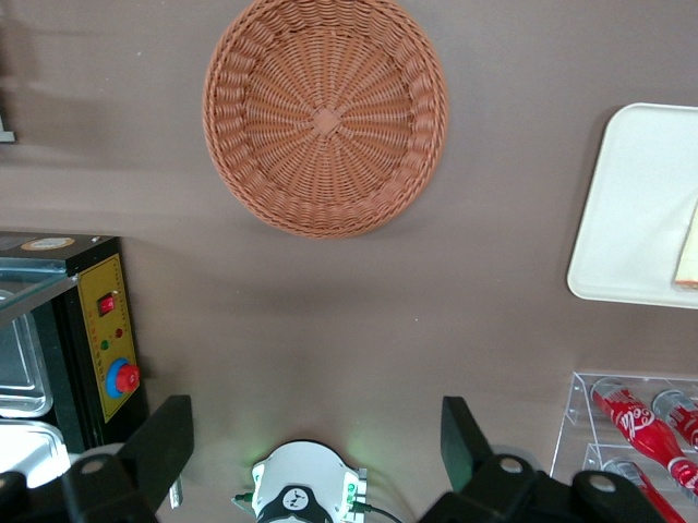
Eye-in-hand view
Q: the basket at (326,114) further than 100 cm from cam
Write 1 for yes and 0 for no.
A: 0
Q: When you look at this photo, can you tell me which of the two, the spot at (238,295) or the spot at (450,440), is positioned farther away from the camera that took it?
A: the spot at (238,295)
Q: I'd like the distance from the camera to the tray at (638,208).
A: 56.8 cm
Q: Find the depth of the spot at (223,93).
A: 51.0 cm
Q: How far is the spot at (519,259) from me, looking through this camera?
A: 60.3 cm
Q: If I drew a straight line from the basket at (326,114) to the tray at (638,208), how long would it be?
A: 43.6 cm
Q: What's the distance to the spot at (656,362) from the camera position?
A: 64.4 cm
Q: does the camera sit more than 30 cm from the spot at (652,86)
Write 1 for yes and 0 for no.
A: 1
